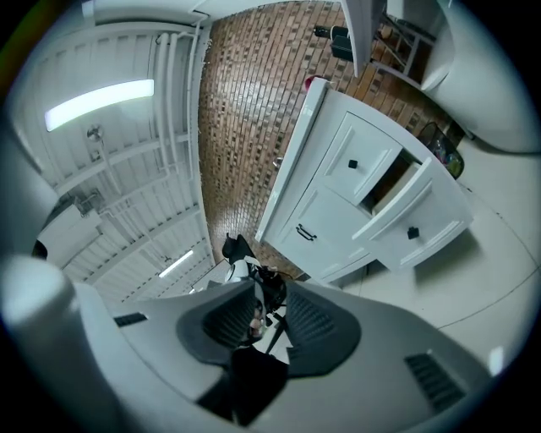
farther from camera (the spot at pixel (330, 304) vs the spot at pixel (158, 228))	spot at pixel (158, 228)
the spot at pixel (186, 175) distance to camera (meters)	2.2
measured depth of the spot at pixel (322, 120) (meters)	0.4
camera depth of the spot at pixel (202, 121) (meters)	1.3
the spot at pixel (263, 201) distance from viewpoint (meters)	1.5
